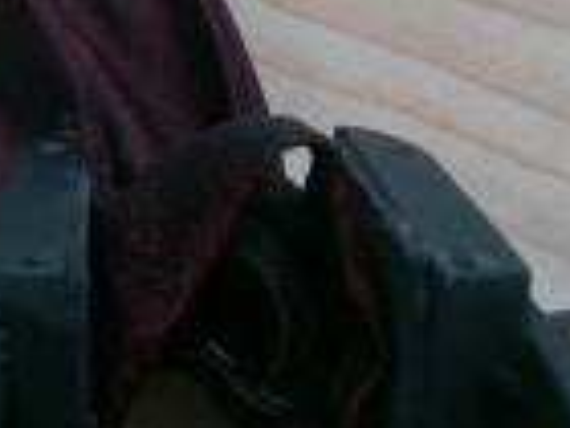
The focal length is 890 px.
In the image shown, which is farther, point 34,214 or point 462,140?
point 462,140

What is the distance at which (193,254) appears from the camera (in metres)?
0.088

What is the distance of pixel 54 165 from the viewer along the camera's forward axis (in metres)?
0.092

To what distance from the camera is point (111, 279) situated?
8.9 cm

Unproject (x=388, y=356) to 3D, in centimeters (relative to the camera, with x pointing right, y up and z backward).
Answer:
(0.9, -1.3, -8.4)

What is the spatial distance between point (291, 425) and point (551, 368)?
0.027 metres

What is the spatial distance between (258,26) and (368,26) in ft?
0.058

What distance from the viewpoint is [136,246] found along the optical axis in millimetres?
90

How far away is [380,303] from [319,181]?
1.5 cm

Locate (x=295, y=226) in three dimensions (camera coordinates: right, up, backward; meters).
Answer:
(0.001, -0.001, -0.095)

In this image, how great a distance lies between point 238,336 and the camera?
0.093 m

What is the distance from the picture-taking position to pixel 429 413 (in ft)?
0.261

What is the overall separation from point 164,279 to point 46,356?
0.057ft

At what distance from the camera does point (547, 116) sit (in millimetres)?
127

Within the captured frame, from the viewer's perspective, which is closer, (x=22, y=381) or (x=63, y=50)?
(x=22, y=381)

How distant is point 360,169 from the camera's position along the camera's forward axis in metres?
0.091

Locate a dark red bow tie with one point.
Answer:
(99, 99)
